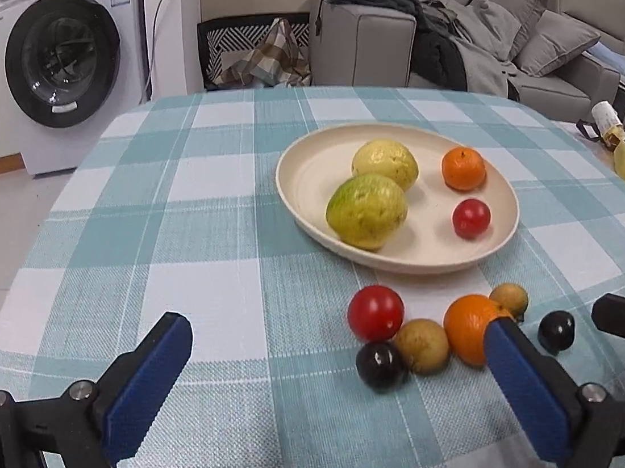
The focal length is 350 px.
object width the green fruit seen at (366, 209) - 4.9 centimetres.
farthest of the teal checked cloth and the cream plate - The cream plate.
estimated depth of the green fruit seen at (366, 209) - 20.5 centimetres.
